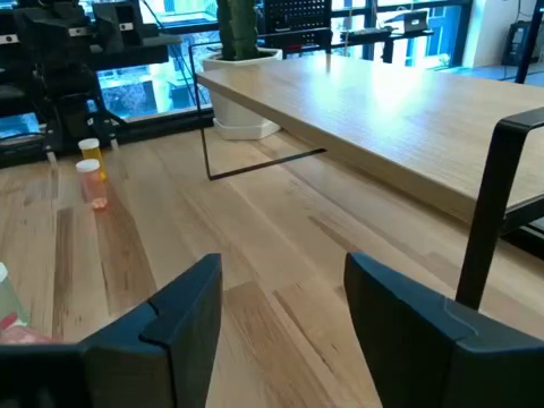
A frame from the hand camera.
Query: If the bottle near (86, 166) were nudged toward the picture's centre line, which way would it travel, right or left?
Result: Right.
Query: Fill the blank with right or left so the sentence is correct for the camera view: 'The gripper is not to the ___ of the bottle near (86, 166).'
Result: Left.
